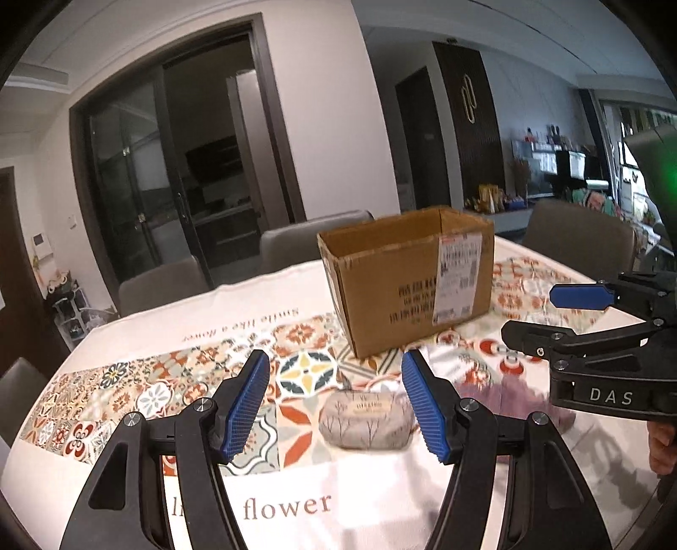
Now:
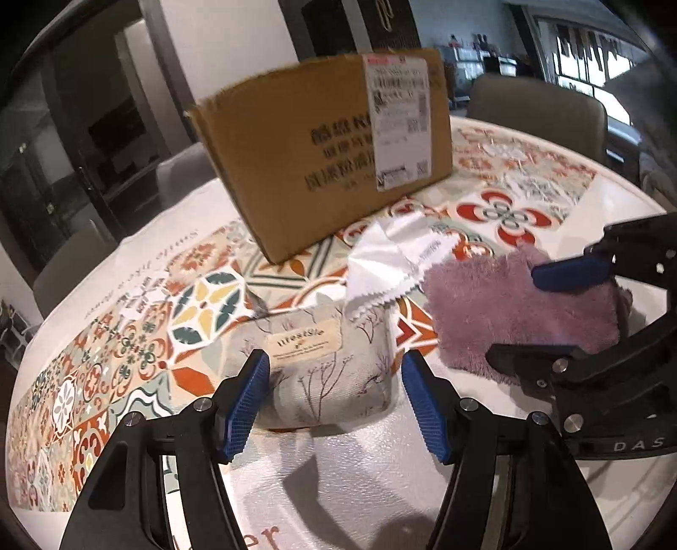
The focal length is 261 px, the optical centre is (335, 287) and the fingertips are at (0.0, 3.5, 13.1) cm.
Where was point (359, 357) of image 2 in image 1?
[396, 419]
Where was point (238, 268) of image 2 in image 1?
[333, 353]
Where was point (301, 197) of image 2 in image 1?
[385, 324]
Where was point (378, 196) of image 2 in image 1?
[432, 328]
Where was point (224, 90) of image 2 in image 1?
[355, 258]
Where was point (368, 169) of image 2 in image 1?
[429, 312]
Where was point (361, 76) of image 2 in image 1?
[436, 253]
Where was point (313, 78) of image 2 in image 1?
[407, 255]
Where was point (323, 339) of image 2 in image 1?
[381, 408]
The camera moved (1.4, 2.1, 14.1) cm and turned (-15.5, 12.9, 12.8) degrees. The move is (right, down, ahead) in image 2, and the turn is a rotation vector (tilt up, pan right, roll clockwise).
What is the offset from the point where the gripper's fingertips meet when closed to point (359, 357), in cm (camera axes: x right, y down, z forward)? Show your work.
Match in image 1: (396, 419)
Lens distortion: too large to triangulate
Depth by eye ~ 11.1 cm
Right of the camera = (x - centre x) * depth / focal length = (359 - 335) * 11.1 / 261 = 1.0 cm
Down from the camera = (y - centre y) * depth / focal length = (357 - 287) * 11.1 / 261 = 3.0 cm
From the fingertips = (right, down, depth) - fingertips = (1.0, 3.0, 11.1) - (0.0, 3.5, 13.1) = (1.0, -0.5, -2.0) cm
Would the fingertips close on that exact spot? yes
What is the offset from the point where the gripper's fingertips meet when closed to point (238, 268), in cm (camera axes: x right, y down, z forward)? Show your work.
Match in image 1: (333, 353)
Lens distortion: too large to triangulate
Depth by eye ~ 23.4 cm
Right of the camera ~ -9.1 cm
Down from the camera ~ -1.9 cm
From the fingertips = (right, down, depth) - fingertips = (-9.1, -1.9, 23.4) - (0.0, 3.5, 13.1) = (-9.1, -5.4, 10.3) cm
Would the fingertips close on that exact spot? no
